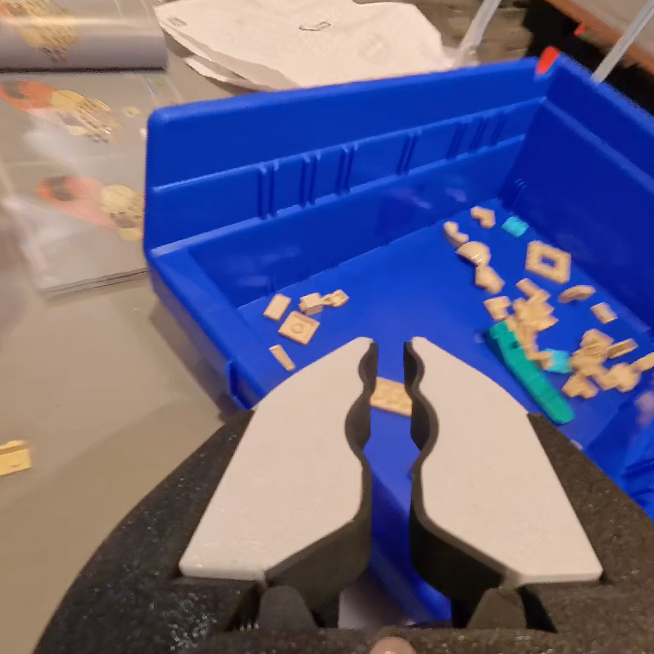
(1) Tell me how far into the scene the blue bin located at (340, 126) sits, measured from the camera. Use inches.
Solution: 8.2
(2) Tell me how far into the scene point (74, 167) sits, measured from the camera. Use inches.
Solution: 11.2
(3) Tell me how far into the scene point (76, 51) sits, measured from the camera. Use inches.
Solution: 12.9
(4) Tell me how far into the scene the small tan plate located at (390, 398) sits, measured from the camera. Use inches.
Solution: 8.6
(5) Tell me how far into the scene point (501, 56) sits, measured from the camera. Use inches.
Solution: 114.3
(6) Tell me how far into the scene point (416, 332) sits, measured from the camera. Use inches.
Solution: 9.9
